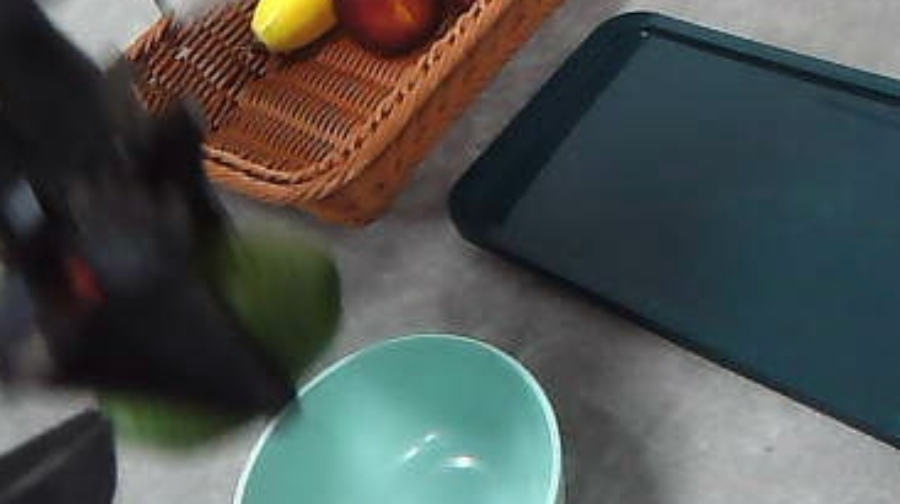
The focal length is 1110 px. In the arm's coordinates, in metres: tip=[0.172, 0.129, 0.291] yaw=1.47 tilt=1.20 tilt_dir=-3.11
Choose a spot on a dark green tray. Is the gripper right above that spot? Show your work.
Dark green tray: pixel (871, 242)
Going straight down, the gripper lands: below the image
Error right in the image ~ 0.067 m
Error up in the image ~ 0.247 m
Image right, in the arm's axes = (cos(yaw), sin(yaw)) = (cos(1.47), sin(1.47)) = (0.101, 0.995)
Image up, in the arm's axes = (-sin(yaw), cos(yaw)) = (-0.995, 0.101)
Move = error right * image right + error up * image up = 0.067 * (0.101, 0.995) + 0.247 * (-0.995, 0.101) = (-0.239, 0.092) m
Target = tip + move = (0.172, 0.129) + (-0.239, 0.092) = (-0.067, 0.221) m
Length of the move = sqrt((-0.239)**2 + 0.092**2) = 0.256 m
Lined up (within 0.02 m)? 0.256 >= 0.02, so no
